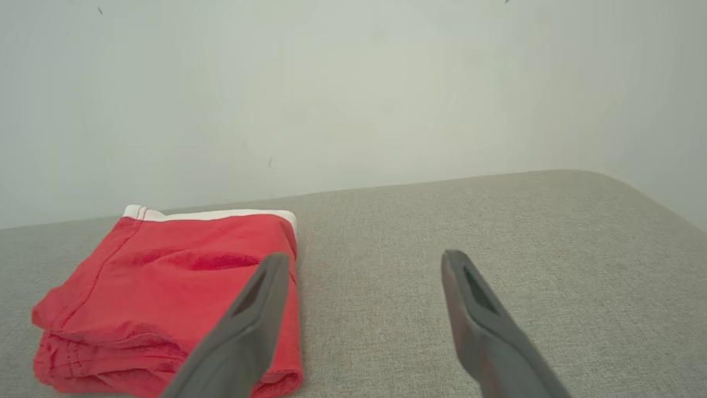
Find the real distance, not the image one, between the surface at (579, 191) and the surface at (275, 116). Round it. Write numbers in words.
Eighteen inches.
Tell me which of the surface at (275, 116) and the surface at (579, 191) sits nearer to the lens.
The surface at (579, 191).
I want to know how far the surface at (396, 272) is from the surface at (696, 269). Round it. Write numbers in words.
Ten inches.
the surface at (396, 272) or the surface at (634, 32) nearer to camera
The surface at (396, 272).
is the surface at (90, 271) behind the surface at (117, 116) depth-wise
No.
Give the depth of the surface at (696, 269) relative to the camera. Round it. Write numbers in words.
Eleven inches.
